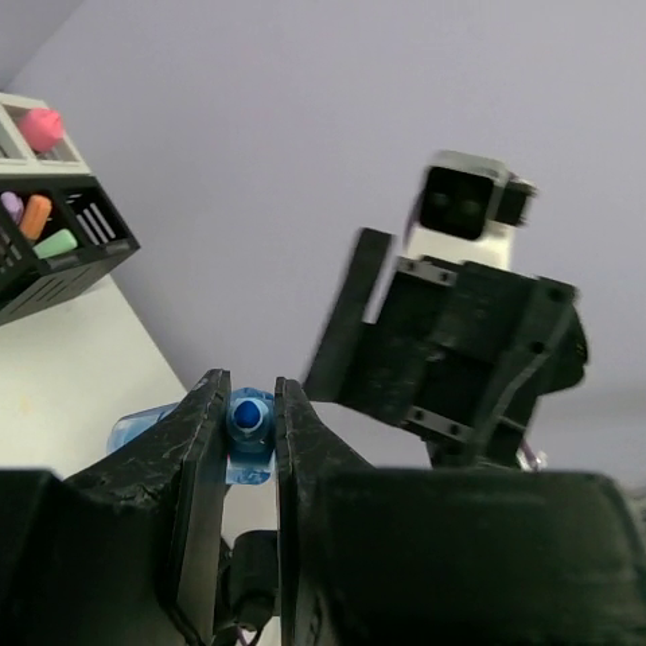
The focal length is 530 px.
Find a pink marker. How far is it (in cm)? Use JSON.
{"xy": [41, 127], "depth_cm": 58.6}
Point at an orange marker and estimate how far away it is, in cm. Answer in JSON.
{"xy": [38, 209], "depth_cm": 55.1}
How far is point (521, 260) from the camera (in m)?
0.679
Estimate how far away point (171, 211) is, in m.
0.804
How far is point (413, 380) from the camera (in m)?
0.285
